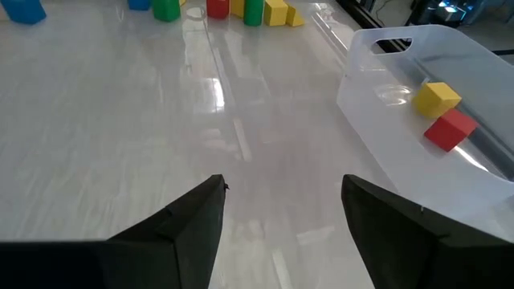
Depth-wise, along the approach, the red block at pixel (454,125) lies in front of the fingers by 16.1 cm.
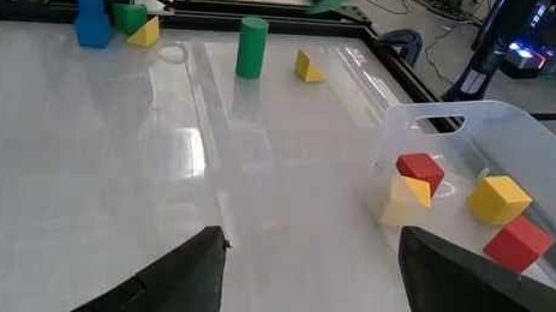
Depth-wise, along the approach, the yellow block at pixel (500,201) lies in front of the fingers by 20.5 cm.
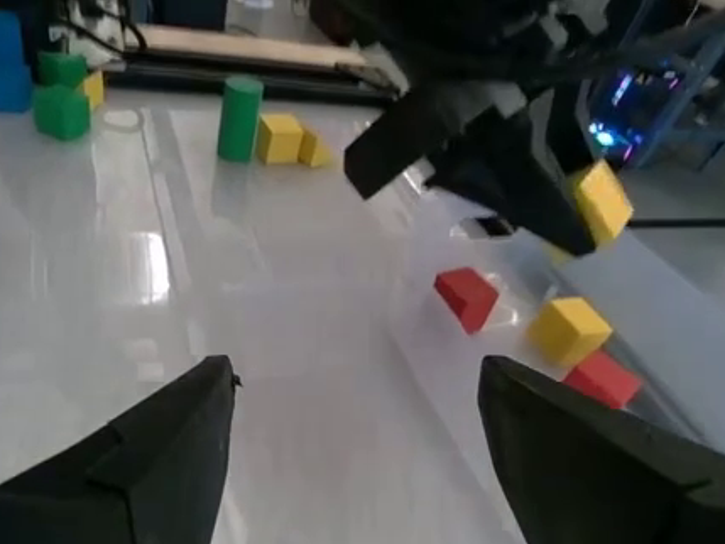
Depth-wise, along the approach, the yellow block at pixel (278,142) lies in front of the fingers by 39.1 cm.
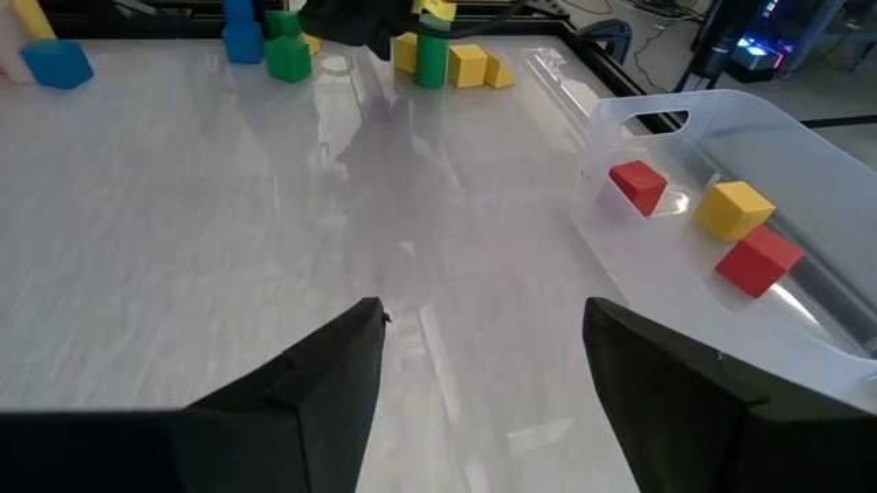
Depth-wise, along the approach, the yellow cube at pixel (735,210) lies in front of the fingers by 20.3 cm.
